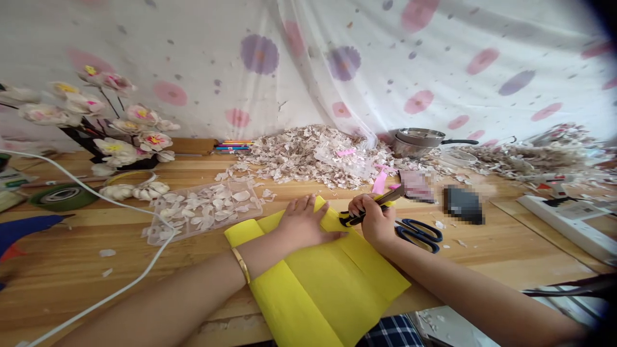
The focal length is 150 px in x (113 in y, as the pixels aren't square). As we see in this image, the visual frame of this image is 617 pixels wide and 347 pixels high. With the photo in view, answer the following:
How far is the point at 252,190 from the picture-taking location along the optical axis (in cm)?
37.2

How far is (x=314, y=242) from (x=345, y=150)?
364mm

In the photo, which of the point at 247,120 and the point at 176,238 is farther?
the point at 247,120

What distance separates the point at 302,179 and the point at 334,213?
0.154m

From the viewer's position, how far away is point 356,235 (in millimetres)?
302

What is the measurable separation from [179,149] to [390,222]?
0.644 metres

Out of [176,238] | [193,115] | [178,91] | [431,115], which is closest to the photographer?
[176,238]

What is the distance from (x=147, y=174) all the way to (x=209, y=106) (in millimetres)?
307

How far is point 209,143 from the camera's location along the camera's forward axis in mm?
518

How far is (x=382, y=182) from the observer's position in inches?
18.24

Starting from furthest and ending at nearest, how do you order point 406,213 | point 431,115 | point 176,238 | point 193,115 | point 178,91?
point 431,115
point 193,115
point 178,91
point 406,213
point 176,238

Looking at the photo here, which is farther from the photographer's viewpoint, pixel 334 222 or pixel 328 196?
pixel 328 196

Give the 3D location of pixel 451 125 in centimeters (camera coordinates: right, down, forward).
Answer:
(60.0, -27.7, 64.2)

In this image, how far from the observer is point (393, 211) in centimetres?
24.9

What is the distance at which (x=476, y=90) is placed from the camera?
0.515 metres

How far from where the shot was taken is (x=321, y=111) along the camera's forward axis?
513 millimetres

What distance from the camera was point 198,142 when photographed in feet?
1.669

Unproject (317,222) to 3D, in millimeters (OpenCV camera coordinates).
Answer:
(14, 123, 292)

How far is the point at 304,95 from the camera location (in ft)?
1.533

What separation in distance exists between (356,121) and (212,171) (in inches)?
19.80

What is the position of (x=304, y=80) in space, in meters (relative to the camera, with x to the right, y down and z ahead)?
(-0.016, -0.356, 0.429)

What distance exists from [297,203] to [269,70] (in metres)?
0.466
